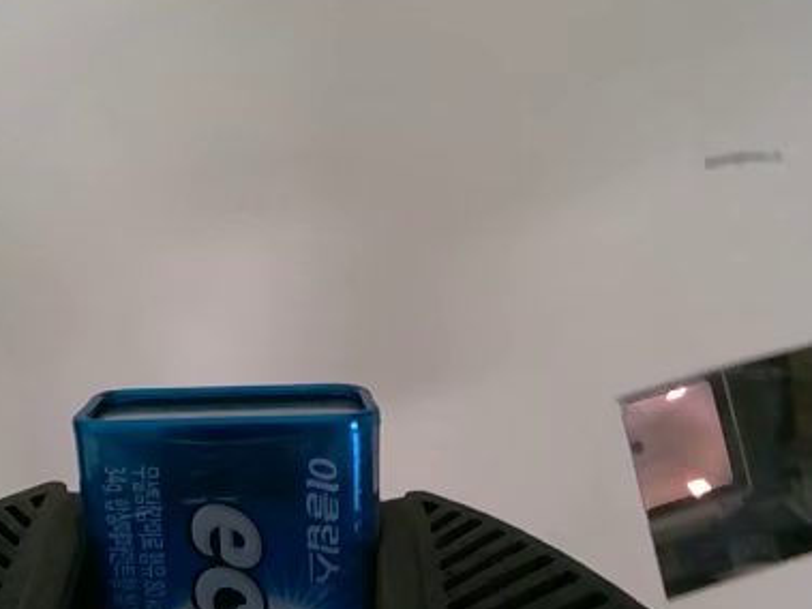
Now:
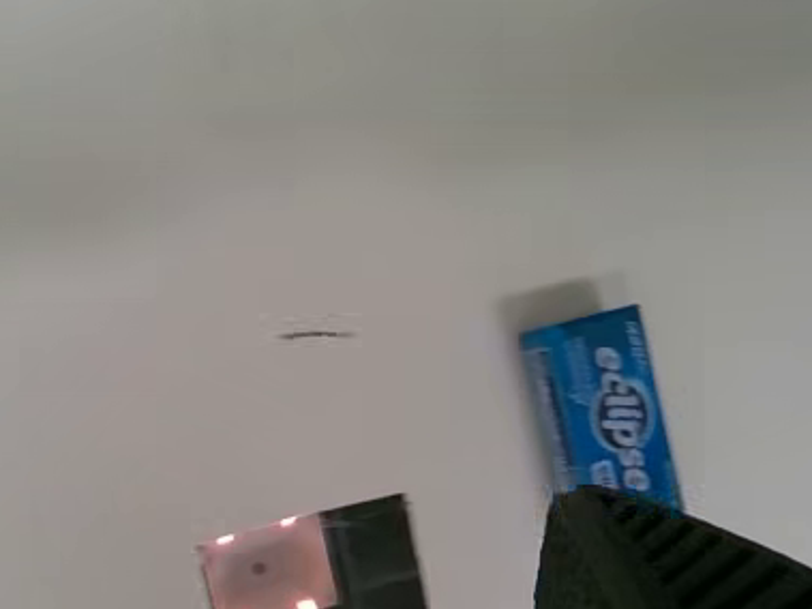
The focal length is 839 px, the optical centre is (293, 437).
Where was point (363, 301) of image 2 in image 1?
[797, 117]
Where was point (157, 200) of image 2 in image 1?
[568, 19]
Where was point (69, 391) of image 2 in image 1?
[481, 233]
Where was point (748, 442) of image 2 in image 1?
out of view
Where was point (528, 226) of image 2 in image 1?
out of view
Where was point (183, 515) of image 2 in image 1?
[600, 364]
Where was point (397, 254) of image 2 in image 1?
out of view
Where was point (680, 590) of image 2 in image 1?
on the gripper
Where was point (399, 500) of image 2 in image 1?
out of view
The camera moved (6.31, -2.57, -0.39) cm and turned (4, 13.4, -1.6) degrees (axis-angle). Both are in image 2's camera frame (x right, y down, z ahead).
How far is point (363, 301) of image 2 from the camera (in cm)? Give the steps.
Match in image 1: (797, 117)
Lens distortion: small
Without the rotation = (797, 117) rotated by (-4, -13.4, 1.6) degrees = (558, 221)
Parallax in x = 558 - 363 = 195 px
Pixels from centre = 558 - 293 = 265 px
Depth = (focal length * move right - pixels from centre * move ahead) / parallax = (839 * 6.31 - 265 * (-0.39)) / 195 = (5294.09 - (-103.35)) / 195 = 5397.44 / 195 = 27.7 cm
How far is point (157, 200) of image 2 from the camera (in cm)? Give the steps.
Match in image 1: (568, 19)
Lens distortion: small
Without the rotation = (568, 19) rotated by (-4, -13.4, 1.6) degrees = (367, 112)
Parallax in x = 367 - 157 = 210 px
Pixels from centre = 367 - 293 = 74 px
Depth = (focal length * move right - pixels from centre * move ahead) / parallax = (839 * 6.31 - 74 * (-0.39)) / 210 = (5294.09 - (-28.86)) / 210 = 5322.95 / 210 = 25.3 cm
